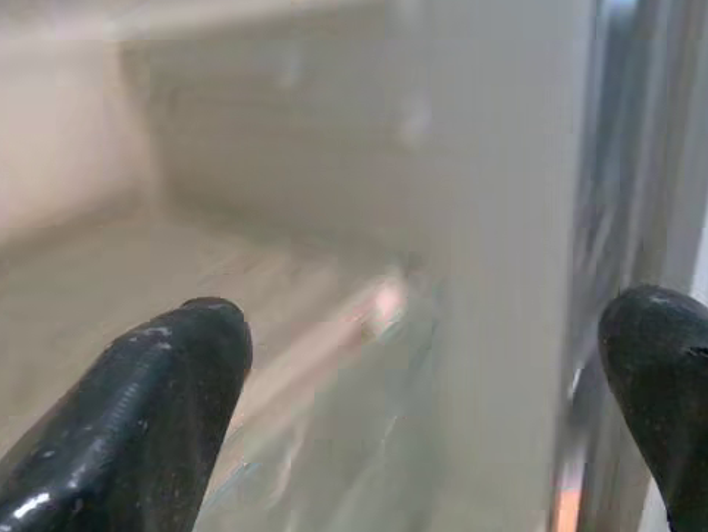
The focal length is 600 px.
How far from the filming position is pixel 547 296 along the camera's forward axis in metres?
0.295

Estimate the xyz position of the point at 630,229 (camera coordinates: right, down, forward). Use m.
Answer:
(0.125, -0.016, 0.262)

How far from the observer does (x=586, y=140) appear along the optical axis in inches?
10.00

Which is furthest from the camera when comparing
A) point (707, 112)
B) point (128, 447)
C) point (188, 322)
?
point (707, 112)

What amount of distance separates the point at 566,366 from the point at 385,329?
0.099 m

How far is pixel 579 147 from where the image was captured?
25.7 centimetres

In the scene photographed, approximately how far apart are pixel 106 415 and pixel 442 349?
0.291 metres

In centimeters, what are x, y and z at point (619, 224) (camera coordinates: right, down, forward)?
(12.0, -1.9, 26.3)

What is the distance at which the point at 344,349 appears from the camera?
279mm

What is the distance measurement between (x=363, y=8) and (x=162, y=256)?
189mm

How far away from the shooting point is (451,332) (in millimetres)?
334

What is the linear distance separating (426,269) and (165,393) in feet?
0.863

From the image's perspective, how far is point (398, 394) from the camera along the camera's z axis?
0.331 m

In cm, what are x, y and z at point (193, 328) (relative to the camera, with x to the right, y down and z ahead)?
(-2.2, 0.9, 8.4)

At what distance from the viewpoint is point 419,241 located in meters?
0.320

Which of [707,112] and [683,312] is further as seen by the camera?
[707,112]

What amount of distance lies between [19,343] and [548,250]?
10.19 inches

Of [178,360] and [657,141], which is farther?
[657,141]

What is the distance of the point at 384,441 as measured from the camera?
1.092ft

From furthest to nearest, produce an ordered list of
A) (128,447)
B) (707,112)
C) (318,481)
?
1. (318,481)
2. (707,112)
3. (128,447)

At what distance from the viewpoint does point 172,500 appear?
0.073m

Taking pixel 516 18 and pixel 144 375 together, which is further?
pixel 516 18
